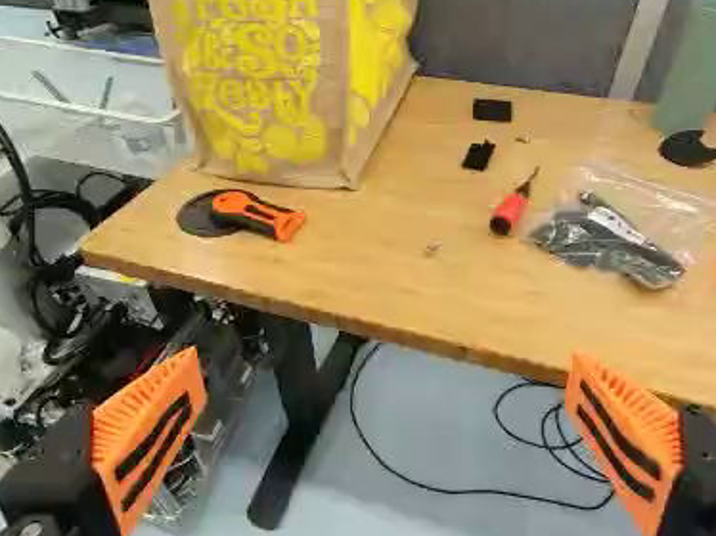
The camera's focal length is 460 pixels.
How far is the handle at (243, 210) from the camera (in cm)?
50.6
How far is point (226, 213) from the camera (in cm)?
47.9
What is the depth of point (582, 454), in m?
1.010
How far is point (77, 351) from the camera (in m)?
0.678
